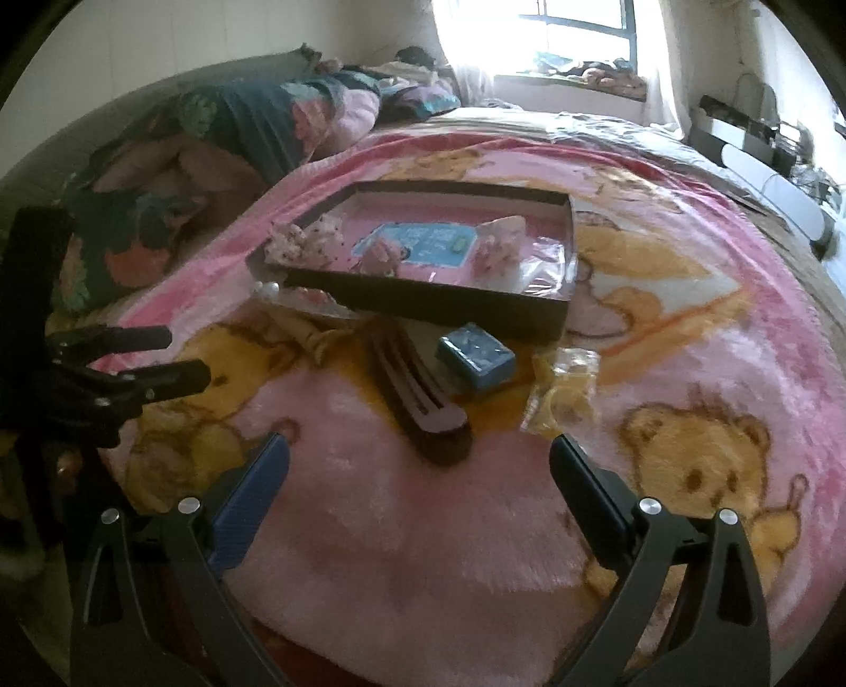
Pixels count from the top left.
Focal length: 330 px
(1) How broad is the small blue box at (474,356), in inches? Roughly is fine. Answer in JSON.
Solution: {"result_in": 2}
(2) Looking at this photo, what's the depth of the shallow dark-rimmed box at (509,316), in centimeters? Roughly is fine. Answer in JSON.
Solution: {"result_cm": 21}
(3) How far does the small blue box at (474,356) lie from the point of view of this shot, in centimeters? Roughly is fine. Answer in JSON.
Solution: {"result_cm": 18}
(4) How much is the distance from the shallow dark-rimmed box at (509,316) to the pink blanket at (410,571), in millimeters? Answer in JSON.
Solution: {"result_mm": 167}
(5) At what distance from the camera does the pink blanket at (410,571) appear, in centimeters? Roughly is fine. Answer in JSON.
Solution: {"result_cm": 13}
